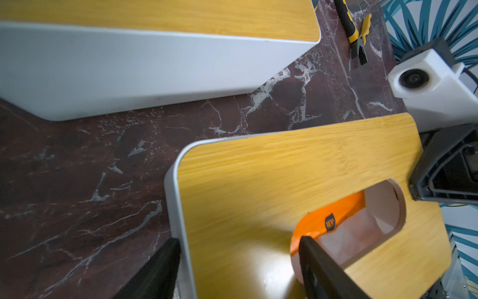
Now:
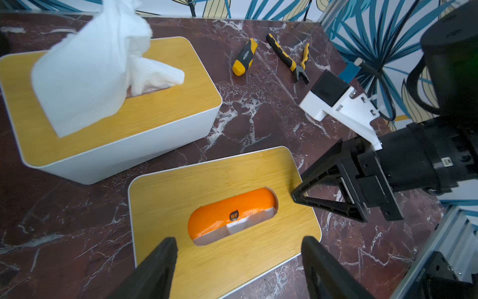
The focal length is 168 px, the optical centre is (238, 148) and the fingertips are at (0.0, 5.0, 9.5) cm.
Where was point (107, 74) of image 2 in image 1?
out of view
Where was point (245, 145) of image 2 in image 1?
[294, 120]
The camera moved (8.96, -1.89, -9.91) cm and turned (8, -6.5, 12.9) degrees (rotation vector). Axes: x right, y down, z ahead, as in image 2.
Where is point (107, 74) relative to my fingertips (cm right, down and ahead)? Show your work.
In image 1: out of view, so can't triangulate
Depth ≈ 13.8 cm
Right of the camera ≈ -10.8 cm
Down from the camera ≈ -5.7 cm
Offset = (right, down, depth) - fingertips = (-10.8, -5.7, 13.8) - (0.0, 5.0, 9.5) = (-10.8, -10.7, 4.3) cm
Would closing now pinch that exact spot? no
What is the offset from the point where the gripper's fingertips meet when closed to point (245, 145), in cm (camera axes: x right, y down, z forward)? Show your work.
In image 1: (294, 120)
Lens distortion: small
Corrected for the turn = (294, 120) rotated by (-8, 6.5, -12.9) degrees = (309, 129)
Shift in x = 309 - 245 = 64 px
Pixels from centre = 309 - 238 = 71 px
Depth = (focal length × move right - pixels from centre × move ahead) / shift = (168 × 8.96 - 71 × (-9.91)) / 64 = (1505.28 - (-703.61)) / 64 = 2208.89 / 64 = 34.5 cm
Right of the camera = (x - centre x) × depth / focal length = (245 - 238) × 34.5 / 168 = 1.4 cm
Down from the camera = (y - centre y) × depth / focal length = (145 - 148) × 34.5 / 168 = -0.6 cm
Offset = (right, down, depth) - fingertips = (1.4, -0.6, 34.5) - (0.0, 5.0, 9.5) = (1.4, -5.6, 25.0) cm
Would closing now pinch that exact spot? no
